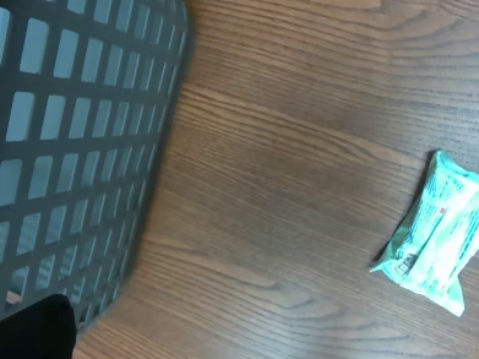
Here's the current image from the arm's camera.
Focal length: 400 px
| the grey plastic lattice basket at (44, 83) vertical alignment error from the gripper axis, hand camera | 1.0 inches up. |
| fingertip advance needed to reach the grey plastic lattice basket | 5.4 inches. |
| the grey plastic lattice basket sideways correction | 4.8 inches to the left. |
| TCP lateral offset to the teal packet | 6.2 inches to the right. |
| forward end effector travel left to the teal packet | 8.8 inches. |
